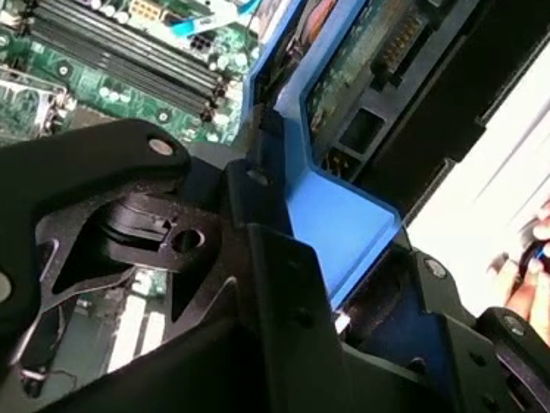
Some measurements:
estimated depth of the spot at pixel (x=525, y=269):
19.4 inches
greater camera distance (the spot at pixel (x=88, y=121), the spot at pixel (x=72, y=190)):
the spot at pixel (x=88, y=121)
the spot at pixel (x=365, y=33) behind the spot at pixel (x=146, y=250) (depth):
1.1 inches
